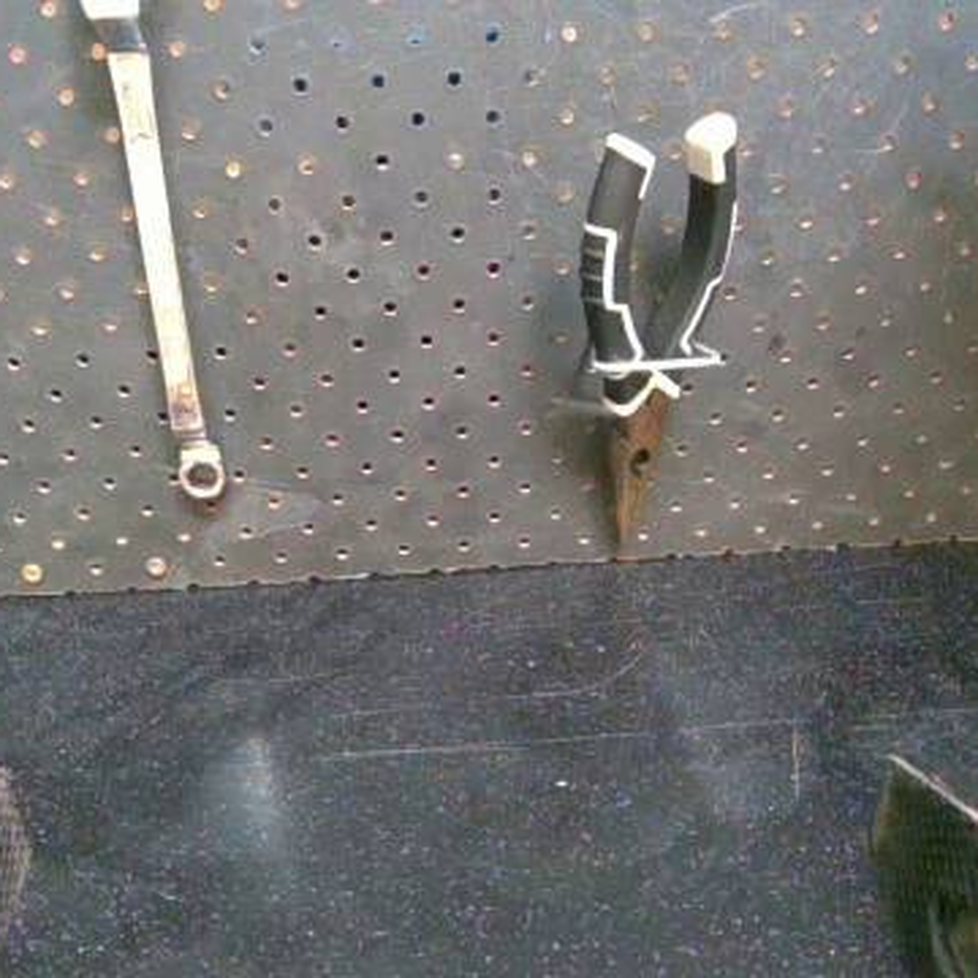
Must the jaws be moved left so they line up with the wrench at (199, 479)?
yes
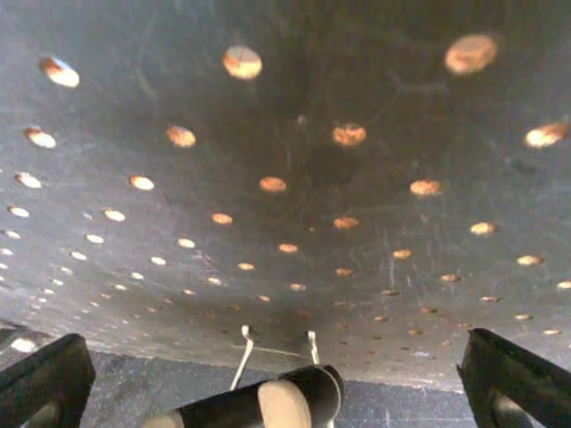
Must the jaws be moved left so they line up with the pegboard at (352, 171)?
no
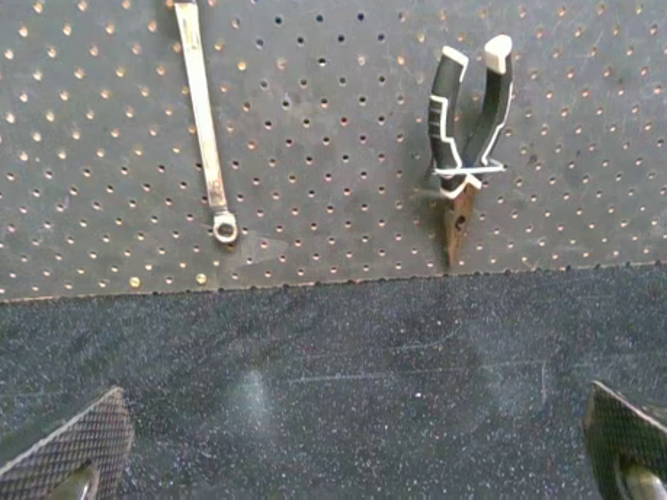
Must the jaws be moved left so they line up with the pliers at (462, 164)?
no
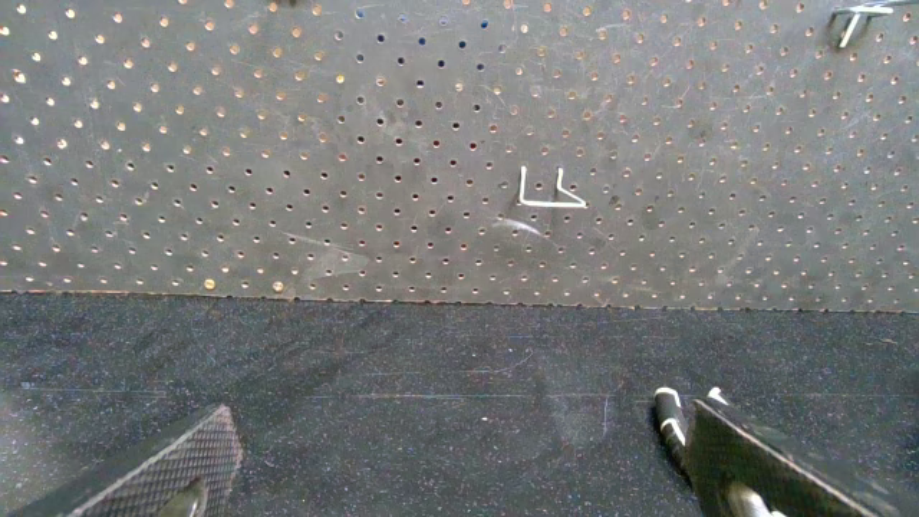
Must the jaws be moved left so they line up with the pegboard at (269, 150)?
yes
